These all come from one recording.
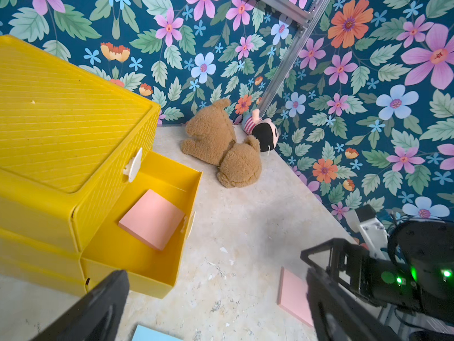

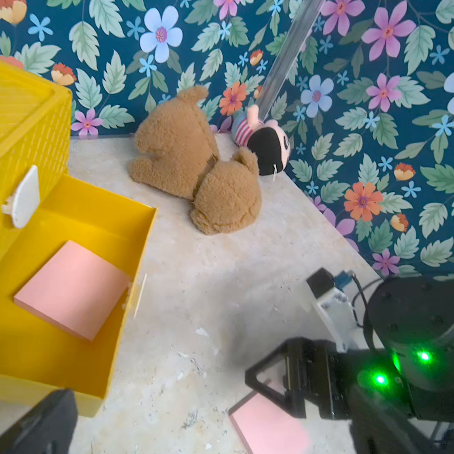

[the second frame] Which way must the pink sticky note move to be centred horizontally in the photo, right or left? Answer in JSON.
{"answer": "right"}
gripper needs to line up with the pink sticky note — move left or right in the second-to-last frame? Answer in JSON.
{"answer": "left"}
